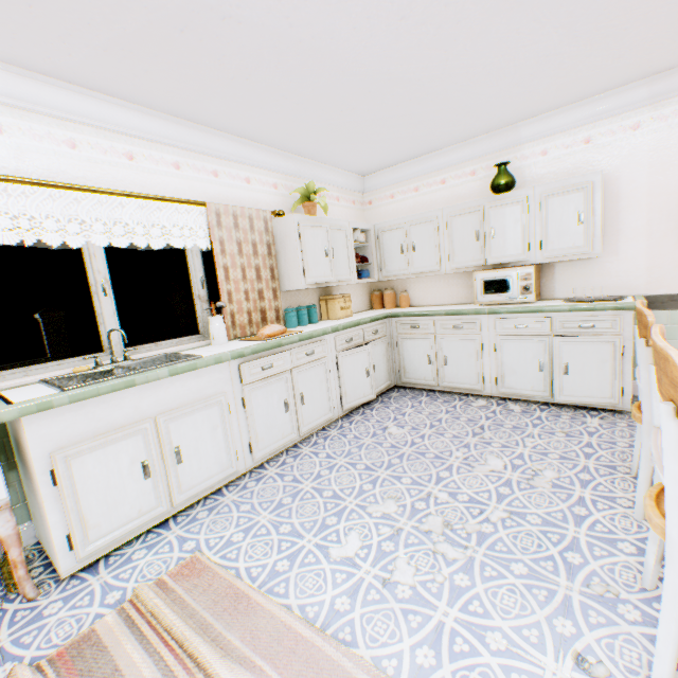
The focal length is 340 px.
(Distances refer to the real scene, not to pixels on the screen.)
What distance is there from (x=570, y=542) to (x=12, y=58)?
448 centimetres

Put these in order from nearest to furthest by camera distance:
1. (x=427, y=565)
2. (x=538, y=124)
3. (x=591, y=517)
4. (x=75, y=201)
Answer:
(x=427, y=565) < (x=591, y=517) < (x=75, y=201) < (x=538, y=124)

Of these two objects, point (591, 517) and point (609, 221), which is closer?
point (591, 517)

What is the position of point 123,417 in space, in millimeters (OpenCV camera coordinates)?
(-1413, 517, 2223)

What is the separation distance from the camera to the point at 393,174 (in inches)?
199

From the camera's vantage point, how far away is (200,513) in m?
2.54

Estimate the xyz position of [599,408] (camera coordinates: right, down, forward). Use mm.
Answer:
(2750, 734, 3584)

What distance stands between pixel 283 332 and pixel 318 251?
1121 mm

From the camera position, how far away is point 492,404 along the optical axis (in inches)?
158

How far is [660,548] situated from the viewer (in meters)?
1.52

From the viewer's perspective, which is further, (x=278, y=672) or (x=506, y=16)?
(x=506, y=16)

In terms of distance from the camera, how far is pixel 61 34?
2.01 metres

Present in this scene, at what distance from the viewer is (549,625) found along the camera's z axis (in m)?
1.49

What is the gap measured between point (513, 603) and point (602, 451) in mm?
1804

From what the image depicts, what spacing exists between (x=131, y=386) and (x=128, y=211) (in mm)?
1583

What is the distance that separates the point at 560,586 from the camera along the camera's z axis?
5.45 feet

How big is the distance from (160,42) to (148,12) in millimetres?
241

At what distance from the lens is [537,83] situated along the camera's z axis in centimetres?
312

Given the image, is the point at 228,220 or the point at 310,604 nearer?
the point at 310,604

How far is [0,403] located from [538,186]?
4.89 meters

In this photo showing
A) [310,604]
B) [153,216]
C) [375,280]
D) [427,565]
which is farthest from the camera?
[375,280]

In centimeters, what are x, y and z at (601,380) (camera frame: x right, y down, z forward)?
(264, 42, 341)

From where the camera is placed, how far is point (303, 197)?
162 inches
